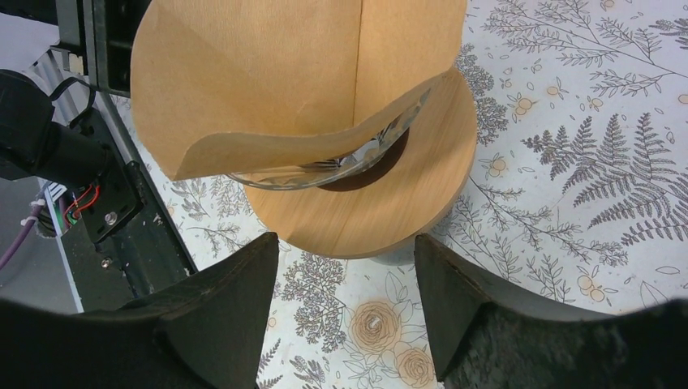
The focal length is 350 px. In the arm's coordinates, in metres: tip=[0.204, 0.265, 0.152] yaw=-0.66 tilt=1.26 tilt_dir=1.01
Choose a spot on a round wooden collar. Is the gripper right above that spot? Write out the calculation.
Round wooden collar: pixel (350, 224)
Where the gripper would land: (349, 244)
Gap right in the image ~ 0.000 m
Gap up in the image ~ 0.008 m
Image right, in the arm's axes = (cos(yaw), sin(yaw)) = (cos(-0.66), sin(-0.66)) = (0.790, -0.613)
Image up, in the arm's axes = (-sin(yaw), cos(yaw)) = (0.613, 0.790)
Move = gap right * image right + gap up * image up = 0.000 * (0.790, -0.613) + 0.008 * (0.613, 0.790) = (0.005, 0.006) m
Goal = tip + move = (0.204, 0.265) + (0.005, 0.006) = (0.209, 0.271) m
Length of the move = sqrt(0.005**2 + 0.006**2) = 0.008 m
Lined up (within 0.02 m)? 0.008 < 0.02, so yes
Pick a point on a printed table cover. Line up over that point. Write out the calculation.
Printed table cover: pixel (567, 219)
Where the gripper would land: (349, 244)
Gap right in the image ~ 0.124 m
Gap up in the image ~ 0.041 m
Image right, in the arm's axes = (cos(yaw), sin(yaw)) = (cos(-0.66), sin(-0.66)) = (0.790, -0.613)
Image up, in the arm's axes = (-sin(yaw), cos(yaw)) = (0.613, 0.790)
Move = gap right * image right + gap up * image up = 0.124 * (0.790, -0.613) + 0.041 * (0.613, 0.790) = (0.123, -0.044) m
Goal = tip + move = (0.204, 0.265) + (0.123, -0.044) = (0.327, 0.221) m
Length of the move = sqrt(0.123**2 + (-0.044)**2) = 0.131 m
Lined up before moving (within 0.02 m)? 0.131 >= 0.02, so no
